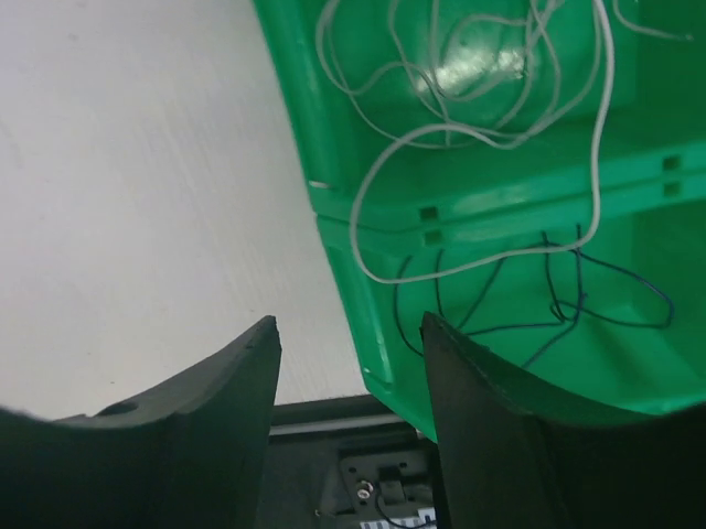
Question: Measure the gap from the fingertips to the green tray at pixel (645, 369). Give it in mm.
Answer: 169 millimetres

